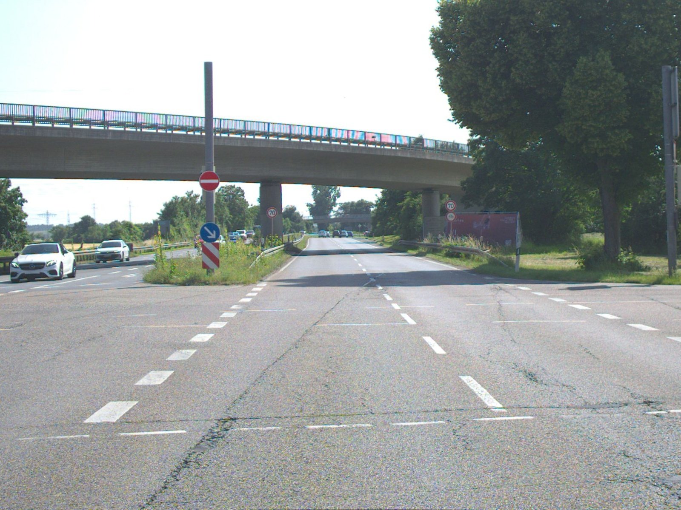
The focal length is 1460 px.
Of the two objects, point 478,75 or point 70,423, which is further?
point 478,75

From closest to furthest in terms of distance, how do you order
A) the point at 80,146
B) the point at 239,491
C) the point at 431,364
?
the point at 239,491 < the point at 431,364 < the point at 80,146

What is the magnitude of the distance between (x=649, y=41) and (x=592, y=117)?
318cm

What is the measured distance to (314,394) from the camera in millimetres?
13491

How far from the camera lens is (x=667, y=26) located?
49.9 m

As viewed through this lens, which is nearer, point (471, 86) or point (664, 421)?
point (664, 421)

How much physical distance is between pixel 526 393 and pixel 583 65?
38964 millimetres

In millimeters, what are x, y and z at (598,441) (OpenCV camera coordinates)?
(1862, 1342, 10534)

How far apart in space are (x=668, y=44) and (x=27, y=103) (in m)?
32.5

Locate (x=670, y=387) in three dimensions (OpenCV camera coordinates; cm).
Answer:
(319, 128, 1407)

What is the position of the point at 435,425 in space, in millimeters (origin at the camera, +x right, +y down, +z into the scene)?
(749, 1335, 11492)

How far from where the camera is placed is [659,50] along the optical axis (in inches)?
1963

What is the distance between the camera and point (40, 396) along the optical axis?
13.6 meters

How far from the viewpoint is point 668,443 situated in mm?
10462

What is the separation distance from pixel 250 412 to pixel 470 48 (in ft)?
136

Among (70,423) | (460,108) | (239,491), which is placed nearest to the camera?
(239,491)

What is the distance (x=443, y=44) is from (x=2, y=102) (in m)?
24.2

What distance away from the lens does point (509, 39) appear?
170ft

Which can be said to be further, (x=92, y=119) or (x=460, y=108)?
(x=92, y=119)

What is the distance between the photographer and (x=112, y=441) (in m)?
10.6

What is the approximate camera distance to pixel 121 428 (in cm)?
1134

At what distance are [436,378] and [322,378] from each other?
1187 millimetres

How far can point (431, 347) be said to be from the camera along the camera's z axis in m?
19.2
